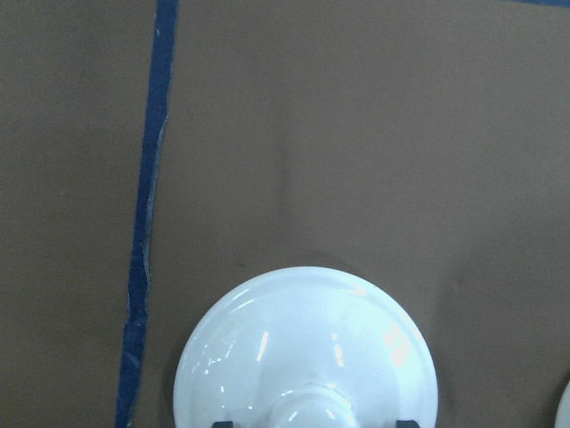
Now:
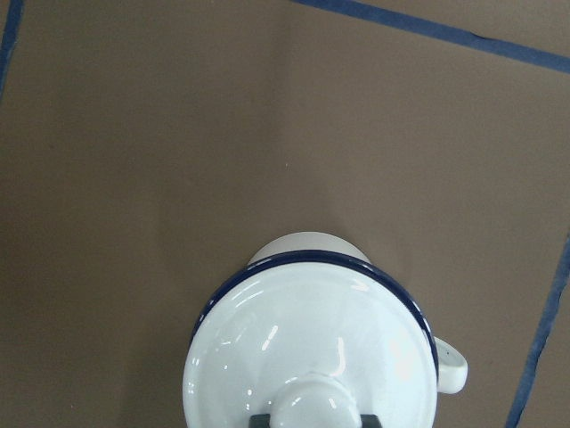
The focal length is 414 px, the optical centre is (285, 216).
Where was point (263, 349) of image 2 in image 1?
moved
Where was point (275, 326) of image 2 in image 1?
moved
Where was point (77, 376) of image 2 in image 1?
out of view
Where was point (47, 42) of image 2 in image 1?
[219, 110]
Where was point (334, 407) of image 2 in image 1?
moved
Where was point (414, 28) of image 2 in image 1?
out of view
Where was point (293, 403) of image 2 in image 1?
moved
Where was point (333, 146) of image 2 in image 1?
out of view
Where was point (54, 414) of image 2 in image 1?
out of view
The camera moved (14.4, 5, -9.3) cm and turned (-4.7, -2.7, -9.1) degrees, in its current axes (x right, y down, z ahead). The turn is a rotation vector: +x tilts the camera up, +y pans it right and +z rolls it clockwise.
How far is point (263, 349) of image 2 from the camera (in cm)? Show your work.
In image 1: it moved, so can't triangulate
Depth by eye: about 15.3 cm
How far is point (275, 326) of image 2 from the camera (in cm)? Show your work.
In image 1: it moved, so can't triangulate
Depth by eye: about 15.4 cm
